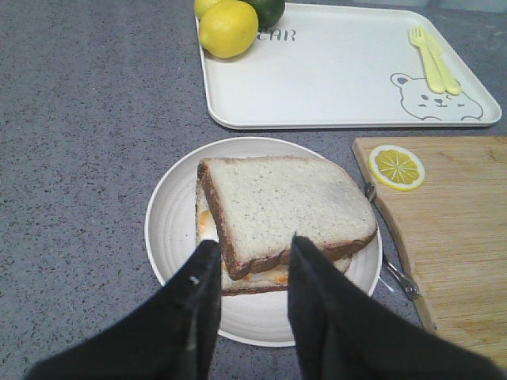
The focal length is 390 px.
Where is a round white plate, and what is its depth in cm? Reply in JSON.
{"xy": [170, 229], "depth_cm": 33.1}
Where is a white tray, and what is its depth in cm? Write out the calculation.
Location: (333, 79)
Opposite edges: (202, 67), (466, 64)
Span in pixels = √((466 - 202)² + (67 - 64)²) = 264 px
True span ≈ 37.6 cm
Distance = focal length · true span / span in pixels = 390 · 37.6 / 264 = 55.5 cm
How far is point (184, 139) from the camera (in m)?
0.409
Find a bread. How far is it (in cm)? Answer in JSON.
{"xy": [285, 206], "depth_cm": 31.2}
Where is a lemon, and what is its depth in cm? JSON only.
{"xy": [228, 27], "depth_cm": 46.6}
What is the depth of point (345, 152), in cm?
43.3
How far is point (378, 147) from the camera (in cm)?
41.7
